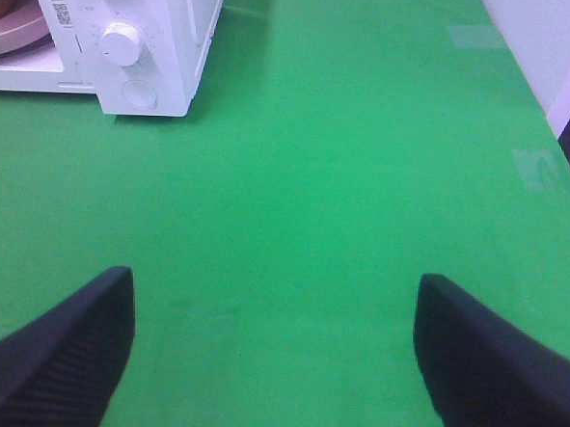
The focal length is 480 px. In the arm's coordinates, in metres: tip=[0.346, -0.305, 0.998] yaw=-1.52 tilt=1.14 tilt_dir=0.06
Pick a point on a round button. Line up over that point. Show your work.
Round button: at (122, 43)
Where the gripper would land: below the picture
Gap right in the picture ≈ -0.137 m
Gap up in the picture ≈ 0.336 m
Picture right, in the arm's axes = (cos(yaw), sin(yaw)) = (cos(-1.52), sin(-1.52)) = (0.051, -0.999)
Picture up, in the arm's axes = (-sin(yaw), cos(yaw)) = (0.999, 0.051)
Move = gap right × picture right + gap up × picture up = -0.137 × (0.051, -0.999) + 0.336 × (0.999, 0.051) = (0.329, 0.154) m
Goal = tip + move = (0.346, -0.305) + (0.329, 0.154) = (0.675, -0.151) m
Distance to move = √(0.329² + 0.154²) = 0.363 m
Already lined up (within 0.02 m)? 0.363 ≥ 0.02, so no
